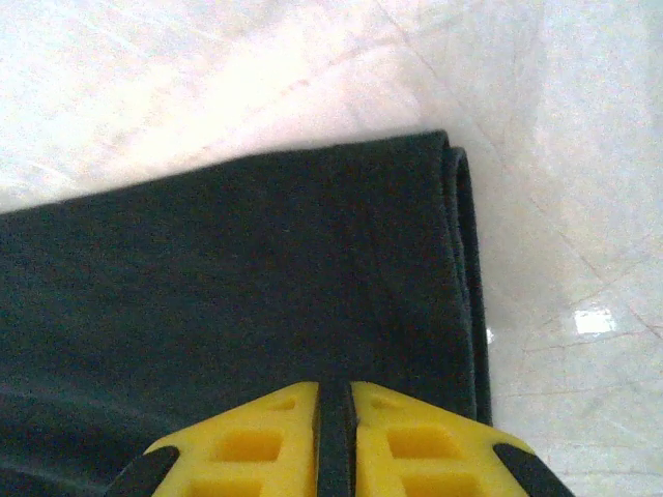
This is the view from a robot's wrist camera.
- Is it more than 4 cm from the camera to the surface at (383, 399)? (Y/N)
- Y
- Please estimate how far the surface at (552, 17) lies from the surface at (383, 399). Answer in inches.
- 3.0 in
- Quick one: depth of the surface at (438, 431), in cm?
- 6.9 cm
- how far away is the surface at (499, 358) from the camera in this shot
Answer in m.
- 0.102 m
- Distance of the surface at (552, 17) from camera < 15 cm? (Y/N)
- Y
